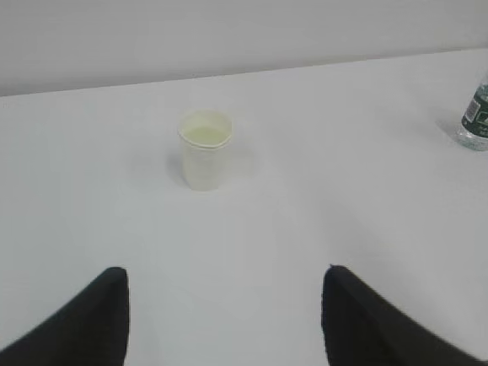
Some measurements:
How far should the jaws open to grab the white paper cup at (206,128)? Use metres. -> Around 0.053 m
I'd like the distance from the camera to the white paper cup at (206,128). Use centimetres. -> Around 51.2 cm
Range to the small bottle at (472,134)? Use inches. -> Around 23.4 in
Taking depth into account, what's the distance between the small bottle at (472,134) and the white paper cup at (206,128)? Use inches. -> Around 15.2 in
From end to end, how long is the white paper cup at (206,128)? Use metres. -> Around 0.100 m
